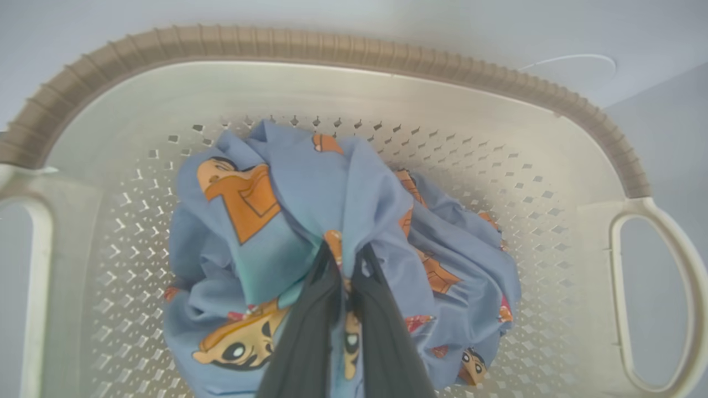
> how far is it the surface at column 410, row 157 to the basket at pixel column 331, row 49
Report lengths in inches.
Approx. 3.7 inches
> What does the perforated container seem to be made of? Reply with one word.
Plastic
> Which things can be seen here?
A light-coloured basket, a blue cloth with cartoon prints, and a dark gripper.
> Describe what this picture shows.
A dark gripper reaches down to a crumpled, cartoon-printed blue cloth lying inside a pale basket with a tan rim.
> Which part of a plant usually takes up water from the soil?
The roots
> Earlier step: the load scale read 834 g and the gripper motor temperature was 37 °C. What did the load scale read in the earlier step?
The load scale read 834 g.
